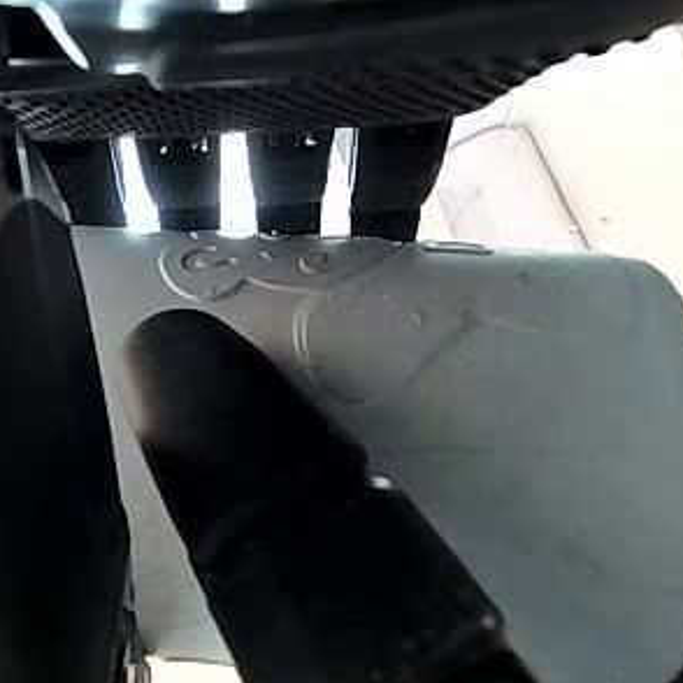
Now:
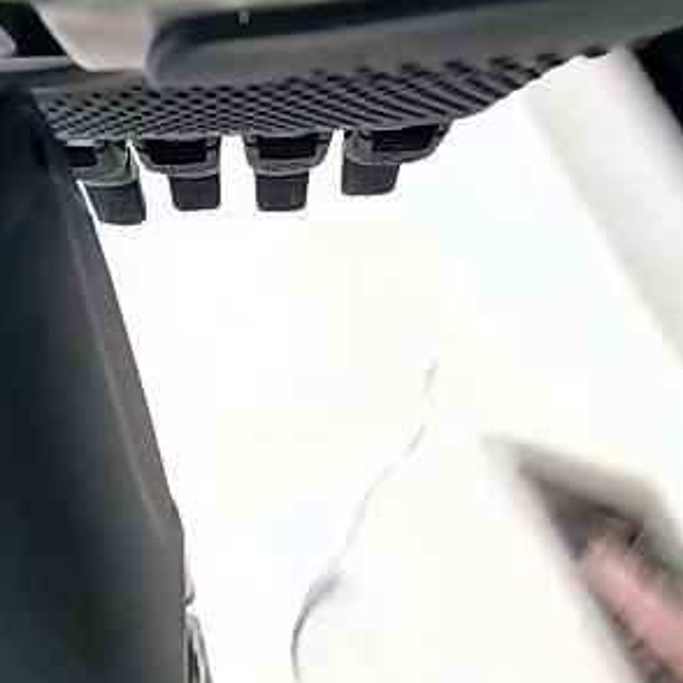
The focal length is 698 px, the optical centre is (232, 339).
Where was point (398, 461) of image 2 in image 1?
hidden
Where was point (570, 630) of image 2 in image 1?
out of view
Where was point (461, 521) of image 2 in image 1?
out of view
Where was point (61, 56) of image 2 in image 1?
on the gripper
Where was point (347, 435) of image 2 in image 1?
hidden
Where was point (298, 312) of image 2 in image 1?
hidden
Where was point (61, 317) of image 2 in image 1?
on the gripper
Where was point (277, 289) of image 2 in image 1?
hidden
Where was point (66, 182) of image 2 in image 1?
on the gripper
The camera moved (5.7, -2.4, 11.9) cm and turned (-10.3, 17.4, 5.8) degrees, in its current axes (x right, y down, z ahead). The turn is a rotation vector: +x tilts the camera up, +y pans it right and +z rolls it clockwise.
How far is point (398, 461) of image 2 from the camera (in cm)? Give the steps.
Same point in image 1: hidden, so can't triangulate
Estimated depth ≈ 80.3 cm
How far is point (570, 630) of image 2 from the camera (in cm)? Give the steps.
Same point in image 1: out of view, so can't triangulate
Estimated depth ≈ 75.8 cm
